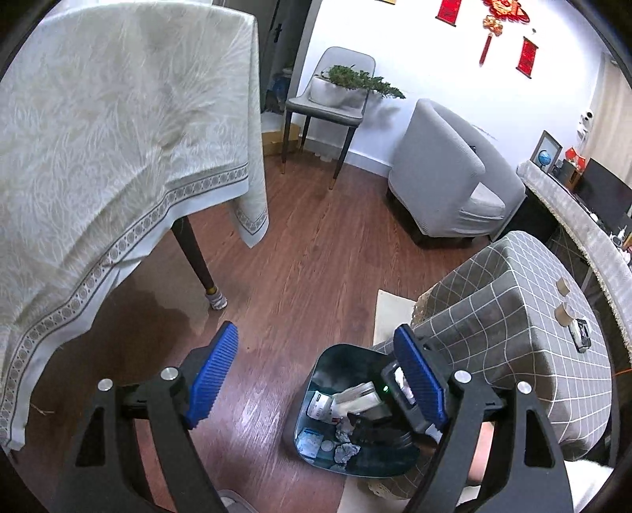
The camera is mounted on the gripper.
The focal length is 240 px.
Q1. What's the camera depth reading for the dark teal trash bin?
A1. 562 millimeters

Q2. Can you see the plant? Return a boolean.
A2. true

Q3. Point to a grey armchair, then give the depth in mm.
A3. (x=446, y=178), 889 millimeters

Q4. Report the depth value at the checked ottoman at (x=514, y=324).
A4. 229 millimeters

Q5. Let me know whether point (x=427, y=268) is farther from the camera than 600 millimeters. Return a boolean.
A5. true

